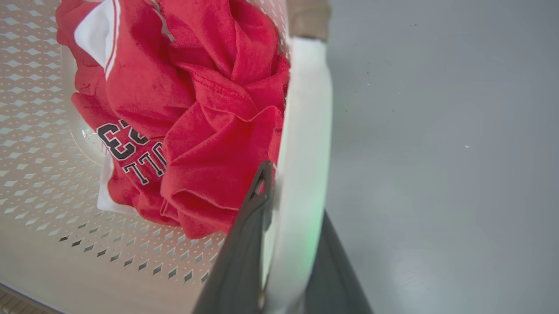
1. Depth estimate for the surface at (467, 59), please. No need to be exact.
Roughly 19 centimeters.
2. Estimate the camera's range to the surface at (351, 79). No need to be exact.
It's roughly 21 centimeters from the lens.
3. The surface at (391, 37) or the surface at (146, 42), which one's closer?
The surface at (146, 42) is in front.
